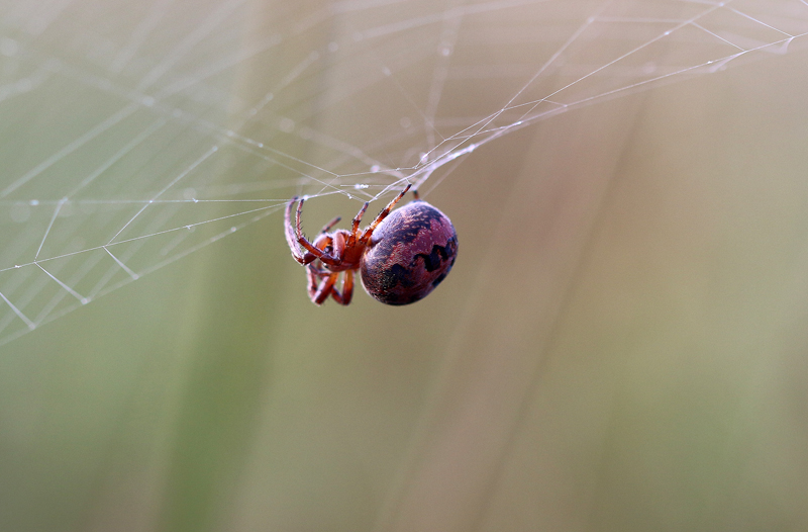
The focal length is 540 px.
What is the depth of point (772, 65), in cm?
5.2
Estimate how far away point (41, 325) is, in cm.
6.0
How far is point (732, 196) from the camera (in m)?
0.057
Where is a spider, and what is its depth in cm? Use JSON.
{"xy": [378, 253], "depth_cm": 4.0}
